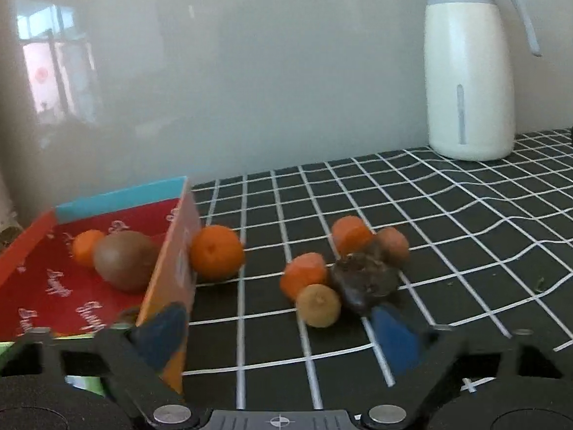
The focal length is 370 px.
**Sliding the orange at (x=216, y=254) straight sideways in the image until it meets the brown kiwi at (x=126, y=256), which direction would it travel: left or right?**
left

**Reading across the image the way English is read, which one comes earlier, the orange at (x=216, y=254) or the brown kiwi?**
the brown kiwi

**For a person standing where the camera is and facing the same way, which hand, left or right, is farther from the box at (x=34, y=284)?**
right

